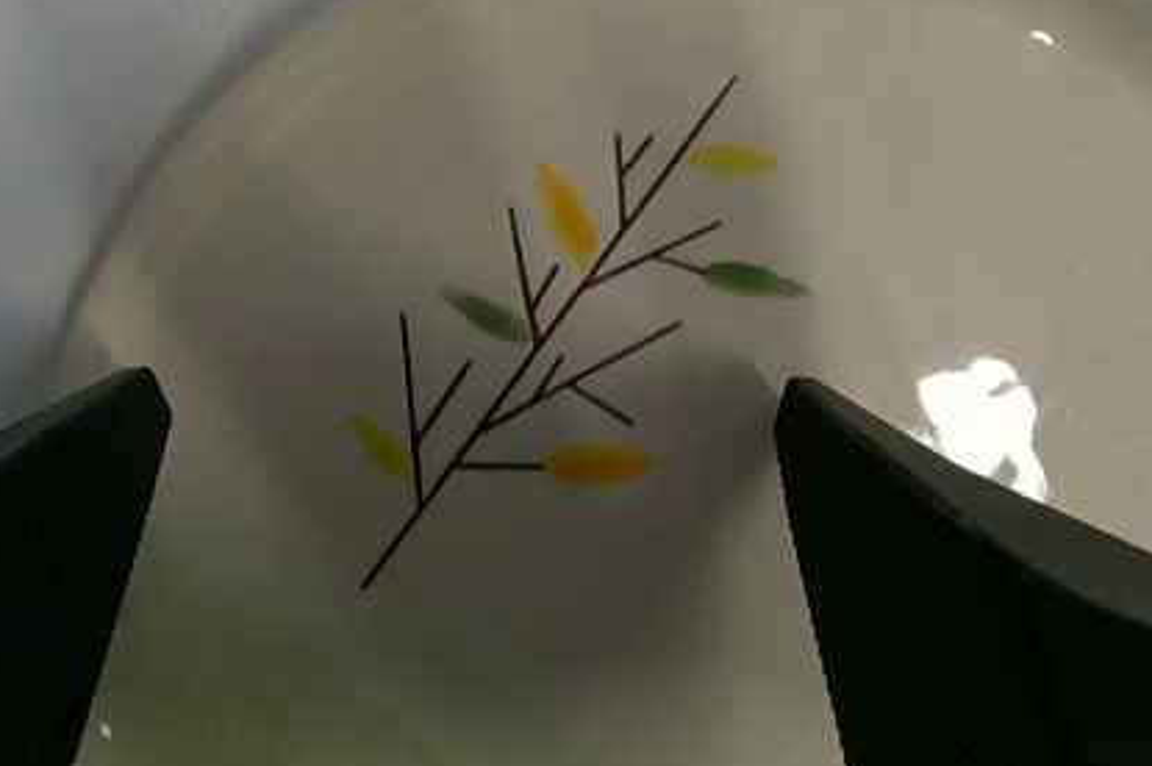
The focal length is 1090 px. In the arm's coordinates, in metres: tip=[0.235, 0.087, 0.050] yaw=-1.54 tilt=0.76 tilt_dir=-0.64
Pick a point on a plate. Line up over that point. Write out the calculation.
Plate: pixel (476, 281)
Spot straight below the gripper: (394, 333)
Gap right in the picture ≈ 0.013 m
Gap up in the picture ≈ 0.008 m
Picture right, in the arm's axes = (cos(yaw), sin(yaw)) = (cos(-1.54), sin(-1.54)) = (0.031, -1.000)
Picture up, in the arm's axes = (-sin(yaw), cos(yaw)) = (1.000, 0.031)
Move = gap right × picture right + gap up × picture up = 0.013 × (0.031, -1.000) + 0.008 × (1.000, 0.031) = (0.008, -0.013) m
New position = tip + move = (0.235, 0.087) + (0.008, -0.013) = (0.243, 0.074) m
Distance to move = √(0.008² + (-0.013)²) = 0.015 m
Already lined up (within 0.02 m)? 0.015 < 0.02, so yes
